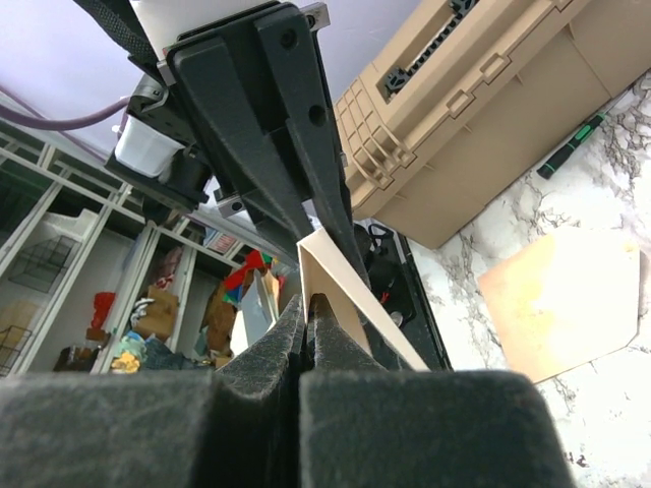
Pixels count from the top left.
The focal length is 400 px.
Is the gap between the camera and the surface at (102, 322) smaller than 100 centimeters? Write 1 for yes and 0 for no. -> 0
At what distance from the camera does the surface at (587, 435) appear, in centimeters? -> 36.7 centimeters
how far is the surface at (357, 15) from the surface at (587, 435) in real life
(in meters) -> 0.676 meters
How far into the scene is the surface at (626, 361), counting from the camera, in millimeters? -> 369 millimeters
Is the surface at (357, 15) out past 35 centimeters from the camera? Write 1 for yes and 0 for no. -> 1
